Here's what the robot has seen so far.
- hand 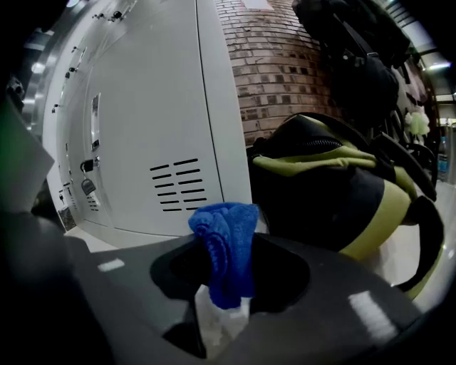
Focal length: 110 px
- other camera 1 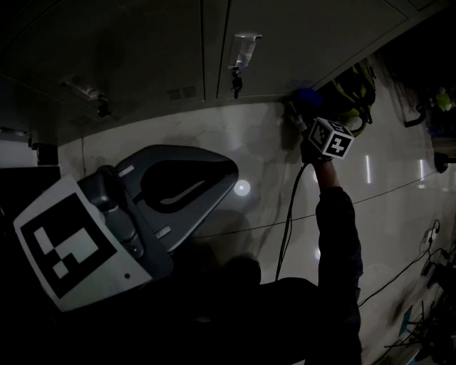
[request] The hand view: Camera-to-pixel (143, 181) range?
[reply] 11.9 centimeters
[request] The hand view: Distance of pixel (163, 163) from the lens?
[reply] 10.9 centimeters
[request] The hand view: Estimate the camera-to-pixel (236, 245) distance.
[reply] 8.3 centimeters
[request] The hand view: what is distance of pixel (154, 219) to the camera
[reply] 13.4 centimeters
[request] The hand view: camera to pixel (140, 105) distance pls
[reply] 9.3 centimeters
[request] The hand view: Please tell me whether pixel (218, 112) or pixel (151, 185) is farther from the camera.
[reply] Pixel (151, 185)
